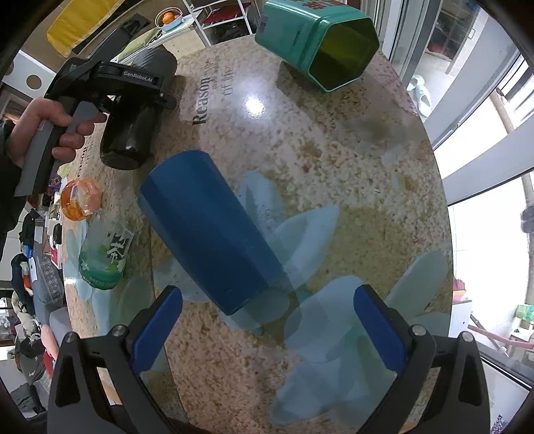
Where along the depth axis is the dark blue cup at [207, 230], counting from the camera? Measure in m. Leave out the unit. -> 0.128
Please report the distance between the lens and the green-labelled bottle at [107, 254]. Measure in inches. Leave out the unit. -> 6.6
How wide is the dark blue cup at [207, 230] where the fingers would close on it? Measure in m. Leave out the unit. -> 0.061
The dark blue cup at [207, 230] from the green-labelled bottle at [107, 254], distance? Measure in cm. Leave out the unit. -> 14.1
